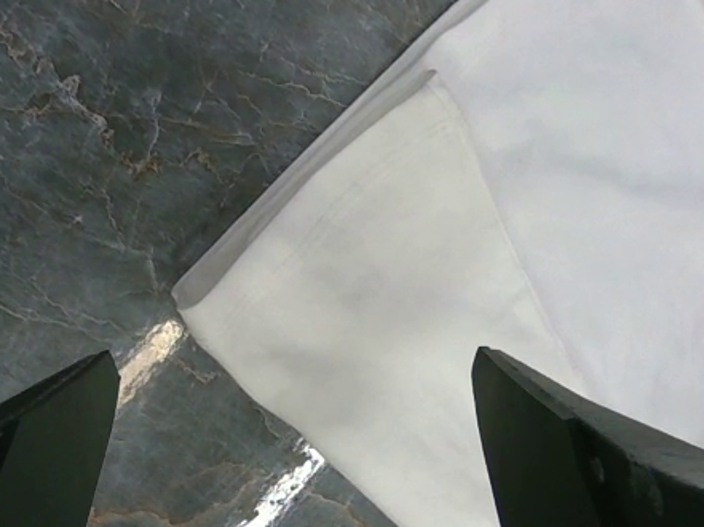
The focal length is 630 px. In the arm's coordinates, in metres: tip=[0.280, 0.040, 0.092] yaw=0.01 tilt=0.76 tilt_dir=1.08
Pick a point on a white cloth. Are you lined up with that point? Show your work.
White cloth: pixel (562, 189)
Where the gripper would land, going straight down: (209, 301)
Gap right in the picture ≈ 0.168 m
Gap up in the picture ≈ 0.030 m
Picture right, in the arm's axes = (cos(yaw), sin(yaw)) = (cos(0.01), sin(0.01)) = (1.000, 0.010)
Picture up, in the arm's axes = (-sin(yaw), cos(yaw)) = (-0.010, 1.000)
Move = gap right × picture right + gap up × picture up = 0.168 × (1.000, 0.010) + 0.030 × (-0.010, 1.000) = (0.168, 0.032) m
Target = tip + move = (0.280, 0.040) + (0.168, 0.032) = (0.448, 0.072) m
Distance to move = √(0.168² + 0.032²) = 0.171 m
Lined up (within 0.02 m)? 0.171 ≥ 0.02, so no
